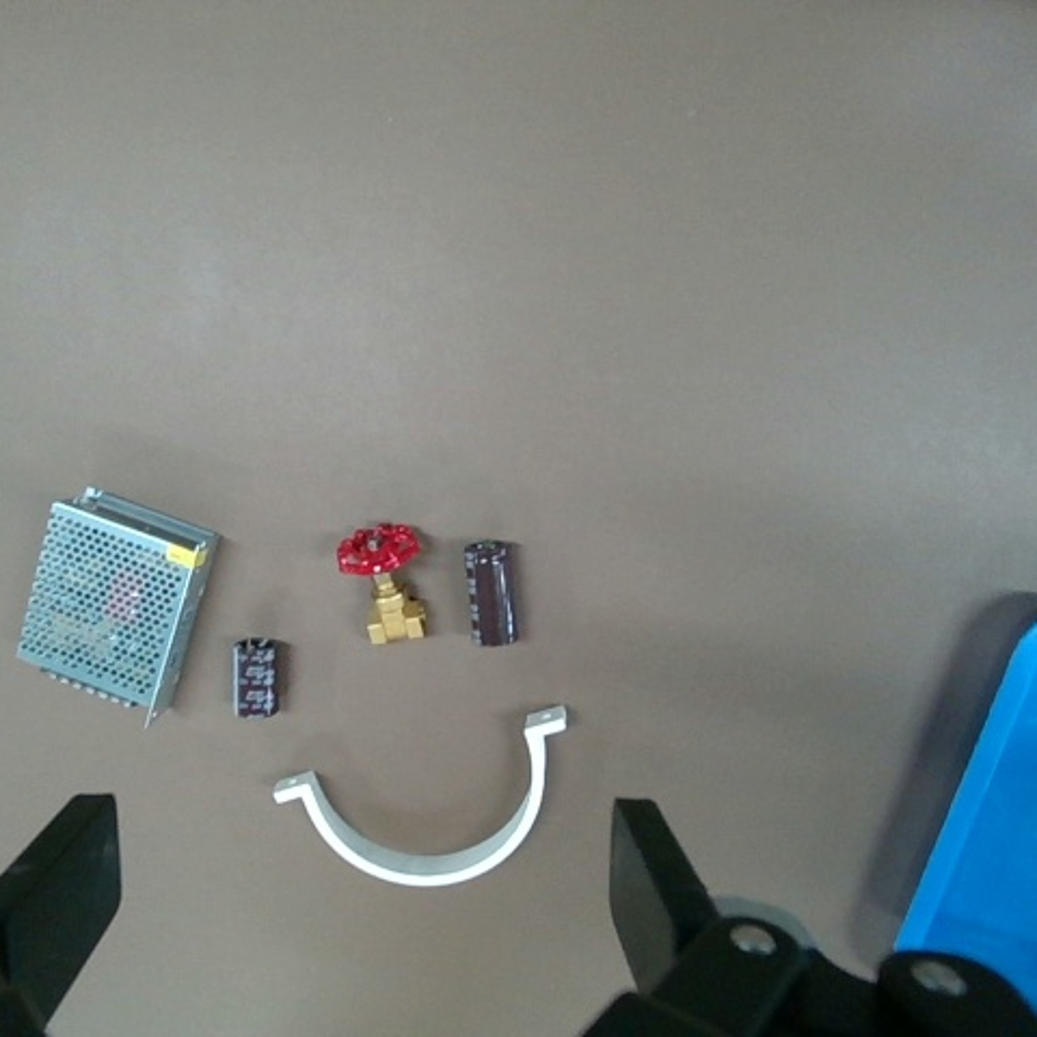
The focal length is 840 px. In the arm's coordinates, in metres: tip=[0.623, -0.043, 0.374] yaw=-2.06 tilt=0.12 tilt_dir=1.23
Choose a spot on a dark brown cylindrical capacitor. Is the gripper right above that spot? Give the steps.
Dark brown cylindrical capacitor: at (491, 590)
Spot straight below the gripper: (471, 568)
Error right in the picture ≈ 0.012 m
Error up in the picture ≈ -0.014 m
Picture right, in the arm's axes = (cos(yaw), sin(yaw)) = (cos(-2.06), sin(-2.06)) = (-0.470, -0.883)
Picture up, in the arm's axes = (-sin(yaw), cos(yaw)) = (0.883, -0.470)
Move = error right × picture right + error up × picture up = 0.012 × (-0.470, -0.883) + (-0.014) × (0.883, -0.470) = (-0.018, -0.004) m
Target = tip + move = (0.623, -0.043) + (-0.018, -0.004) = (0.605, -0.047) m
Length of the move = √((-0.018)² + (-0.004)²) = 0.018 m
Lined up (within 0.02 m)? 0.018 < 0.02, so yes
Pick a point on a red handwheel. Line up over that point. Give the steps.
Red handwheel: at (376, 549)
Spot straight below the gripper: (471, 568)
Error right in the picture ≈ -0.056 m
Error up in the picture ≈ 0.013 m
Picture right, in the arm's axes = (cos(yaw), sin(yaw)) = (cos(-2.06), sin(-2.06)) = (-0.470, -0.883)
Picture up, in the arm's axes = (-sin(yaw), cos(yaw)) = (0.883, -0.470)
Move = error right × picture right + error up × picture up = -0.056 × (-0.470, -0.883) + 0.013 × (0.883, -0.470) = (0.038, 0.043) m
Target = tip + move = (0.623, -0.043) + (0.038, 0.043) = (0.661, 0.000) m
Length of the move = √(0.038² + 0.043²) = 0.057 m
Lined up before the move (within 0.02 m)? 0.057 ≥ 0.02, so no
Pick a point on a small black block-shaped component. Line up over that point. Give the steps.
Small black block-shaped component: at (256, 677)
Spot straight below the gripper: (471, 568)
Error right in the picture ≈ -0.139 m
Error up in the picture ≈ -0.071 m
Picture right, in the arm's axes = (cos(yaw), sin(yaw)) = (cos(-2.06), sin(-2.06)) = (-0.470, -0.883)
Picture up, in the arm's axes = (-sin(yaw), cos(yaw)) = (0.883, -0.470)
Move = error right × picture right + error up × picture up = -0.139 × (-0.470, -0.883) + (-0.071) × (0.883, -0.470) = (0.003, 0.156) m
Target = tip + move = (0.623, -0.043) + (0.003, 0.156) = (0.626, 0.113) m
Length of the move = √(0.003² + 0.156²) = 0.156 m
Lined up before the move (within 0.02 m)? 0.156 ≥ 0.02, so no
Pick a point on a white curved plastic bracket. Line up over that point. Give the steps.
White curved plastic bracket: at (422, 871)
Spot straight below the gripper: (471, 568)
Error right in the picture ≈ -0.036 m
Error up in the picture ≈ -0.206 m
Picture right, in the arm's axes = (cos(yaw), sin(yaw)) = (cos(-2.06), sin(-2.06)) = (-0.470, -0.883)
Picture up, in the arm's axes = (-sin(yaw), cos(yaw)) = (0.883, -0.470)
Move = error right × picture right + error up × picture up = -0.036 × (-0.470, -0.883) + (-0.206) × (0.883, -0.470) = (-0.165, 0.129) m
Target = tip + move = (0.623, -0.043) + (-0.165, 0.129) = (0.458, 0.086) m
Length of the move = √((-0.165)² + 0.129²) = 0.209 m
Lined up before the move (within 0.02 m)? 0.209 ≥ 0.02, so no
